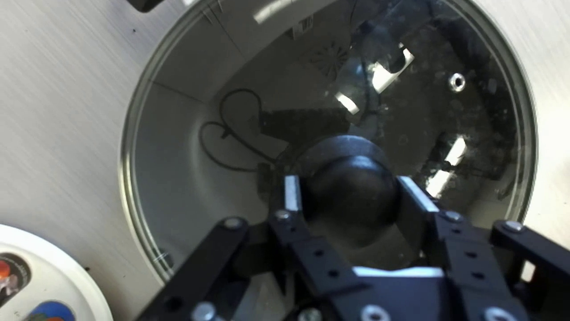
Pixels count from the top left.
Operator: What's the z-distance of the knob seen at (x=352, y=191) from the camera?
[A] 12.9in
[B] 8.7in
[C] 5.9in
Robot: C
Operator: Find the distance between the surface at (x=422, y=271) and the camera.
[A] 10.9in
[B] 3.9in
[C] 18.1in
[D] 6.6in
Robot: B
Operator: Farther one, the surface at (x=199, y=259) or the surface at (x=48, y=47)?
[A] the surface at (x=48, y=47)
[B] the surface at (x=199, y=259)
Robot: A
Operator: How far is the knob seen at (x=352, y=191) located from the surface at (x=422, y=271)?
[A] 1.0in
[B] 2.2in
Robot: B
Operator: Distance of the surface at (x=376, y=306) relative to the surface at (x=114, y=161)?
[A] 11.5in
[B] 6.7in
Robot: A
Operator: Based on this photo, what's the distance between the surface at (x=199, y=259) and the surface at (x=51, y=140)?
[A] 6.1in
[B] 10.8in
[C] 3.5in
[D] 2.0in
Robot: B
Operator: Give the depth of the surface at (x=51, y=140) relative to the camera.
[A] 11.6in
[B] 6.8in
[C] 4.0in
[D] 2.4in
Robot: A
Operator: Depth ordering question: the surface at (x=376, y=306) in front of the surface at (x=38, y=209) relative to the camera?
[A] No
[B] Yes
Robot: B
